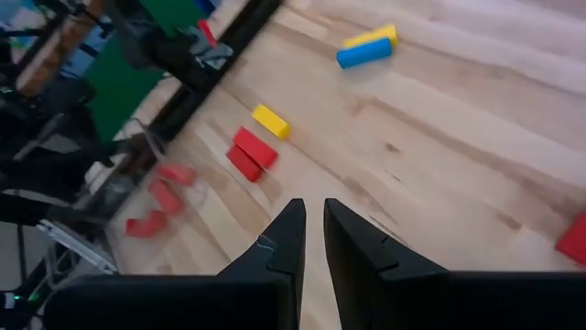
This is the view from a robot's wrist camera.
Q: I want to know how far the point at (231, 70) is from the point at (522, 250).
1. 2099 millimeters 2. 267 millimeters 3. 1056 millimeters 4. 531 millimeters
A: 4.
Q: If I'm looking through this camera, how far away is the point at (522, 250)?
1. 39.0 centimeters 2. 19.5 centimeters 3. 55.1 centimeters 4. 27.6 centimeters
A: 4.
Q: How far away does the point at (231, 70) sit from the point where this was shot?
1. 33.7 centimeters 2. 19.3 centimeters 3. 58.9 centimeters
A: 3.
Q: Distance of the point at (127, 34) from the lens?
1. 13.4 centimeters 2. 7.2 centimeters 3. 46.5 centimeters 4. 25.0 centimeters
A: 3.
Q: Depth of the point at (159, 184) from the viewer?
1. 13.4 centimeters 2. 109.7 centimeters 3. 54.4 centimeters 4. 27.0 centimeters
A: 3.
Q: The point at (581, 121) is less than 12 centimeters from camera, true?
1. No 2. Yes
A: 1.
